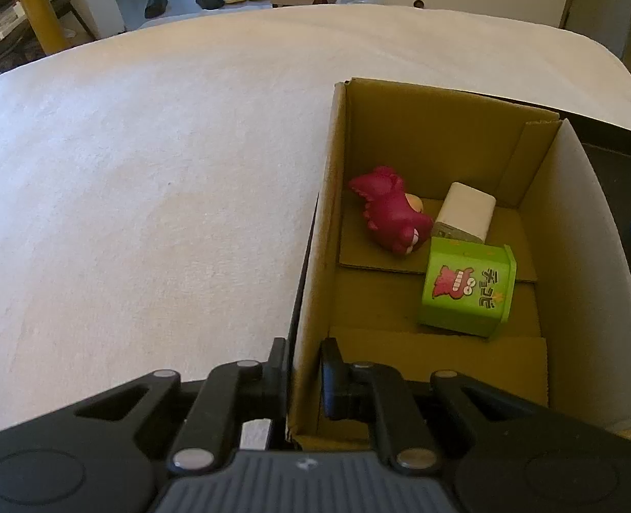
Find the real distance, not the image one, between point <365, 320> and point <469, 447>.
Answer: distance from point <365, 320> to point <469, 447> is roughly 0.150 m
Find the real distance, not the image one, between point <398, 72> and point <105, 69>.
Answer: distance from point <398, 72> to point <105, 69> is roughly 0.400 m
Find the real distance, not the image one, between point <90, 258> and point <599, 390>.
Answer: distance from point <90, 258> to point <599, 390> is roughly 0.345 m
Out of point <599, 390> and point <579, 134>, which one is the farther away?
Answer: Checking point <599, 390> against point <579, 134>, the farther from the camera turns out to be point <579, 134>.
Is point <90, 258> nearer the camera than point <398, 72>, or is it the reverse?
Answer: Of point <90, 258> and point <398, 72>, the lower depth value goes to point <90, 258>.
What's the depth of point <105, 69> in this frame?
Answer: Point <105, 69> appears at a camera distance of 0.439 m.
